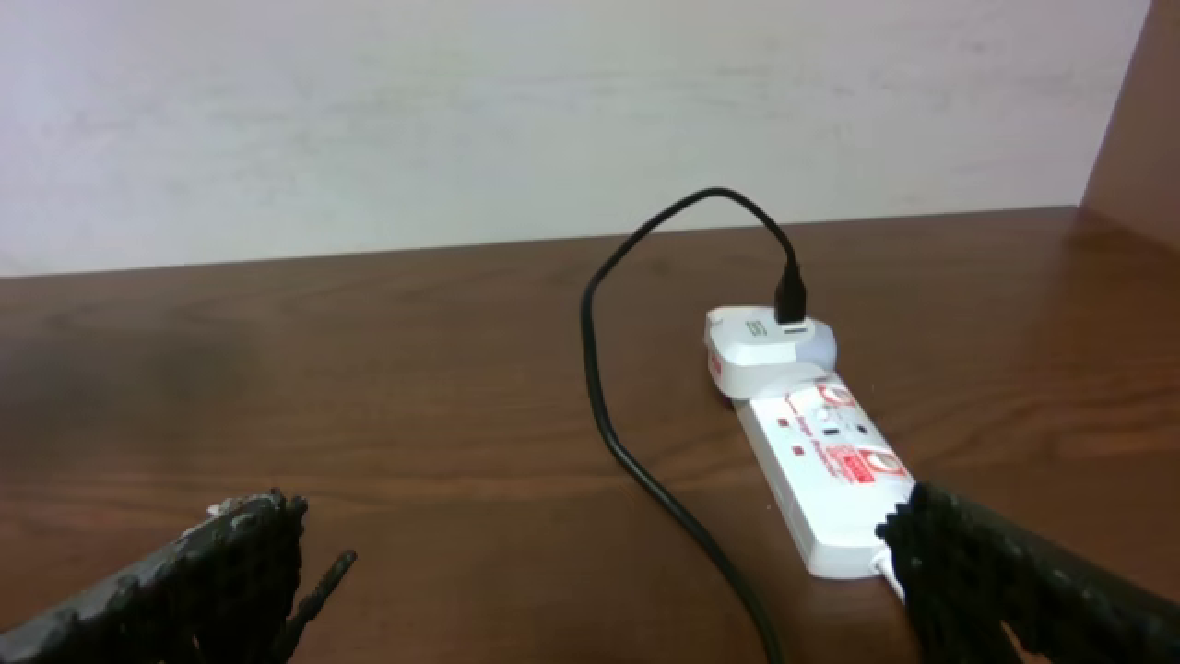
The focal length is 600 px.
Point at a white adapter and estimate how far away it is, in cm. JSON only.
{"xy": [837, 476], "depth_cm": 29.1}
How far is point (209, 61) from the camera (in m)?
0.52
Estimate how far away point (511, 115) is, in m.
0.56
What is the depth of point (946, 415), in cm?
36.5
